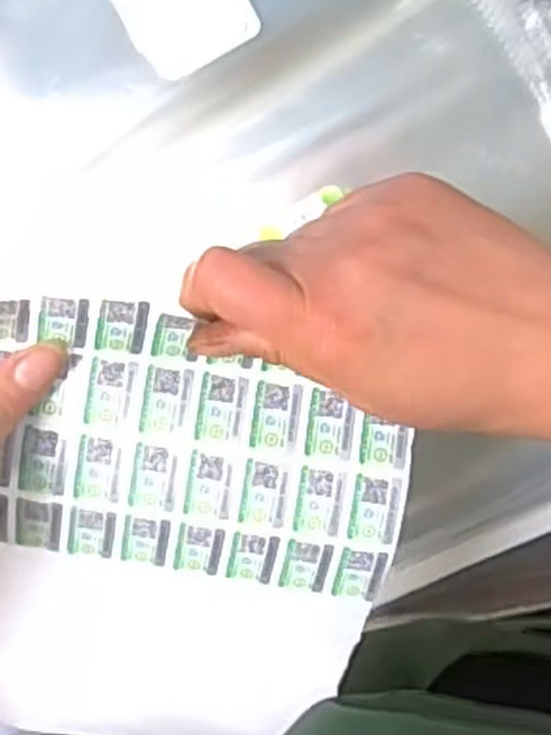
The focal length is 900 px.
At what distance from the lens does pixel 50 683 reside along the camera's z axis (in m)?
0.371

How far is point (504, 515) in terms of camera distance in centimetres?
51.5

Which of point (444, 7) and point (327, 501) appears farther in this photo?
point (444, 7)

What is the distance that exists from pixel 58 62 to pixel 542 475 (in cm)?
34.3

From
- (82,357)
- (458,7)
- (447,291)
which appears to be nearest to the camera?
(447,291)

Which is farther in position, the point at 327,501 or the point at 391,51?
the point at 391,51

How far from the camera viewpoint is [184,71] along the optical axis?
461 millimetres

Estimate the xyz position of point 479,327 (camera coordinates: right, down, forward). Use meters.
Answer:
(0.061, -0.013, 0.277)

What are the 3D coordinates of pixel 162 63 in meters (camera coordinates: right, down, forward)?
(-0.059, -0.161, 0.461)

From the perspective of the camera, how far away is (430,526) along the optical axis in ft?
1.719

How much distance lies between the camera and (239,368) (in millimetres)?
328

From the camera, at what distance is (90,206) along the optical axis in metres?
0.479

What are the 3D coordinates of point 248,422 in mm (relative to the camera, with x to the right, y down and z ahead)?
(-10, 19, 332)

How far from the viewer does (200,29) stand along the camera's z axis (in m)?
0.456

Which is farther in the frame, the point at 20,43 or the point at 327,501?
the point at 20,43

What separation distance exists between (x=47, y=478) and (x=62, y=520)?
0.019m

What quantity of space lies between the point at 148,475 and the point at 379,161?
24.2cm

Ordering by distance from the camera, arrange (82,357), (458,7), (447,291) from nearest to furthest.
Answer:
(447,291) < (82,357) < (458,7)

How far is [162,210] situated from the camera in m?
0.483

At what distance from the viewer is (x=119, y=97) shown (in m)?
0.467

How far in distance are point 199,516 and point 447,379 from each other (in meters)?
0.112

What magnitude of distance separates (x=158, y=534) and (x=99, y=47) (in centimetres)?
26.8

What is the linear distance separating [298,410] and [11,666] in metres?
0.158
